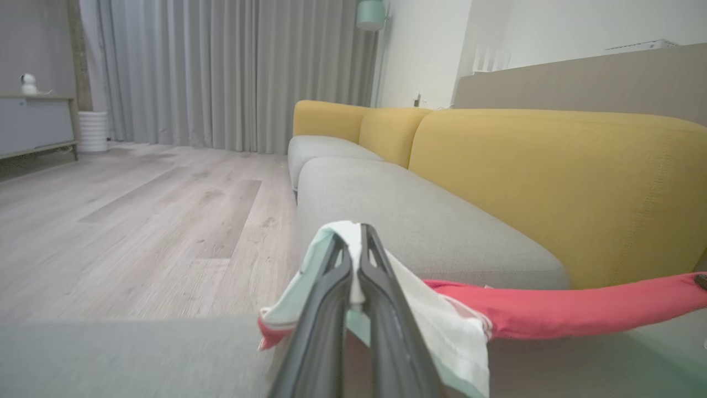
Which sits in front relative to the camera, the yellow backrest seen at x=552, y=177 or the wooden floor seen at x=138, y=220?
yellow backrest
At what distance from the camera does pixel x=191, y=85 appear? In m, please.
2.95
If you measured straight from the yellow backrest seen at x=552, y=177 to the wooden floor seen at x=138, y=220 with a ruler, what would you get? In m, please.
1.62
